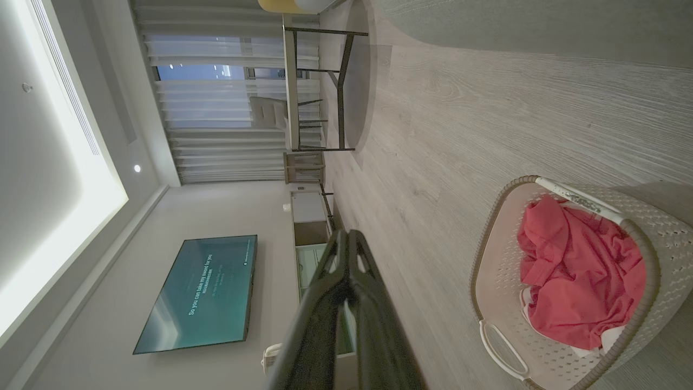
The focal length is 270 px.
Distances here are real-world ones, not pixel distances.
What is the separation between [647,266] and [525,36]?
0.245 meters

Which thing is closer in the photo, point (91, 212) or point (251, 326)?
point (251, 326)

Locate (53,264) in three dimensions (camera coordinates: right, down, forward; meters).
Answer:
(-2.551, 0.619, 2.233)

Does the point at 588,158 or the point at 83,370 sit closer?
the point at 588,158

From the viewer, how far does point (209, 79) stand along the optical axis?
3659 mm

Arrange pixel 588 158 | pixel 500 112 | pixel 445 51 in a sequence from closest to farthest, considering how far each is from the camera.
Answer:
pixel 588 158 → pixel 500 112 → pixel 445 51

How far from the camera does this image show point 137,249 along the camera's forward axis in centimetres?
289.7

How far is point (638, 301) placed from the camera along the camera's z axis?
307mm

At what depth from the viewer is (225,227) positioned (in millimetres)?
3237

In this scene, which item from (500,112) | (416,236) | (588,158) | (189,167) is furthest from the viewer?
(189,167)

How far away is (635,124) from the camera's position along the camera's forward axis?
35.5 centimetres

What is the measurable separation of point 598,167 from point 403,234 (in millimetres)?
838

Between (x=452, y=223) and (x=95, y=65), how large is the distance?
418.0 centimetres

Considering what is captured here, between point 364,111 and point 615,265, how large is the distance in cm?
143.9

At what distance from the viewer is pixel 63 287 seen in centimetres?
223.6

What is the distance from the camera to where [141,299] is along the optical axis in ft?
7.604

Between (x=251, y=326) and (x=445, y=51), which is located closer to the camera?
(x=445, y=51)

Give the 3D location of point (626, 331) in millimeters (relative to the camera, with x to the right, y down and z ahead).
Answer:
(279, 137, 254)

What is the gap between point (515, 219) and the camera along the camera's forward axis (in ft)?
1.458

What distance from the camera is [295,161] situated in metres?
3.783

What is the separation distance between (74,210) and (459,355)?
3.626 metres

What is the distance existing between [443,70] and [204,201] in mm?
3774

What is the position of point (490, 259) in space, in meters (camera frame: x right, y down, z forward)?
(0.264, 0.121, 0.487)
